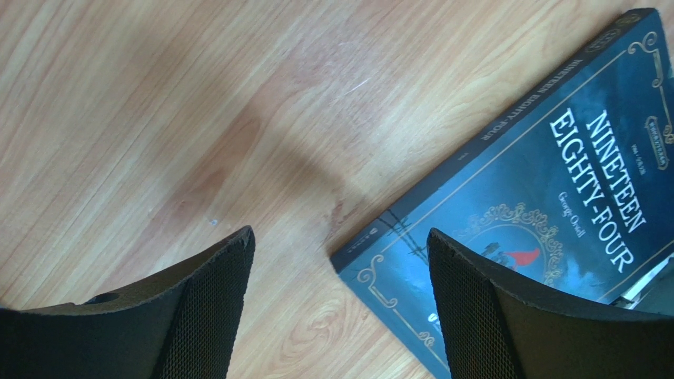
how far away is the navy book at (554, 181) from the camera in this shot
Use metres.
0.188 m

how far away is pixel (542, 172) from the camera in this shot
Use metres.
0.184 m

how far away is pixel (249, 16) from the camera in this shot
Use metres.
0.136 m

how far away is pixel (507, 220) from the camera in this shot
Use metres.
0.188 m

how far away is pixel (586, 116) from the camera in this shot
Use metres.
0.180 m

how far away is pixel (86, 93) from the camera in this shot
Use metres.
0.129 m

